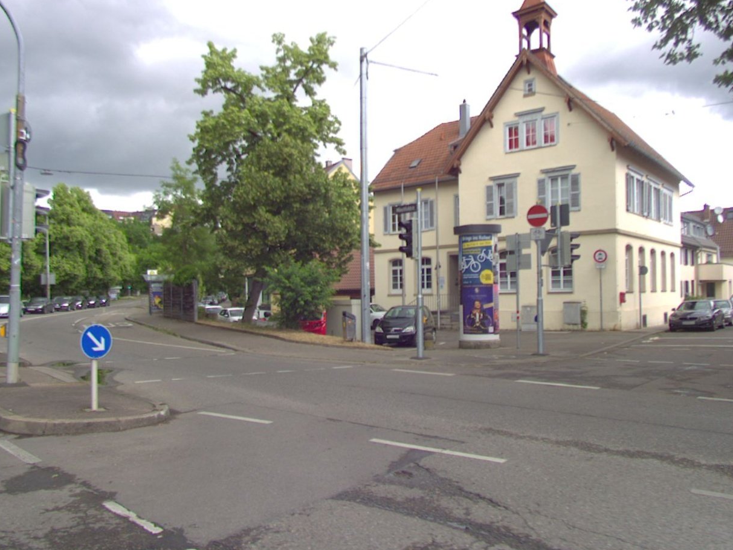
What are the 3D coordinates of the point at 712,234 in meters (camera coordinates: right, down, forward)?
(30.99, -3.49, 54.62)

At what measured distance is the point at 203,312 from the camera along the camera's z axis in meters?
35.8

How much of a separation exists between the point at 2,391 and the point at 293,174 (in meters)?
14.3

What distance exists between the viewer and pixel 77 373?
1262 cm

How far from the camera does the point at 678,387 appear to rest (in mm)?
10401

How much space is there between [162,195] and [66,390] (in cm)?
2544

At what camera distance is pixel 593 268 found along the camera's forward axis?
90.1 ft

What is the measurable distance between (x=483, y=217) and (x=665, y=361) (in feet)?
55.8

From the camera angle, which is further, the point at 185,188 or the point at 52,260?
the point at 52,260

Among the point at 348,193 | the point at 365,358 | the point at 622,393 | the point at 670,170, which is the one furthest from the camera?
the point at 670,170

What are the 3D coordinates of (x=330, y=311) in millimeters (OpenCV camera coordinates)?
(-1322, 1302, 22070)

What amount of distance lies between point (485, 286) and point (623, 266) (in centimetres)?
1045

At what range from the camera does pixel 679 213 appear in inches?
1446

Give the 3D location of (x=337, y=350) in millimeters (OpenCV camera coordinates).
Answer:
(-852, 2192, 17795)

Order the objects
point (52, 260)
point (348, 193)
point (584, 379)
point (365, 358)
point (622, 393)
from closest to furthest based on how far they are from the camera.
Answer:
point (622, 393) → point (584, 379) → point (365, 358) → point (348, 193) → point (52, 260)

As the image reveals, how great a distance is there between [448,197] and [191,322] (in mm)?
15954

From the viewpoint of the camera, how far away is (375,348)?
62.3 feet

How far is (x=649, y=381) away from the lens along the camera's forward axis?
36.4ft

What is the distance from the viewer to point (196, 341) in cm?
1977

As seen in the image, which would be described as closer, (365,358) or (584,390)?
(584,390)

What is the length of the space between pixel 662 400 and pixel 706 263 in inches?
1872

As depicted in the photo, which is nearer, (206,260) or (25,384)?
(25,384)

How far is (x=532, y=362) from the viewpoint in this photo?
47.6ft
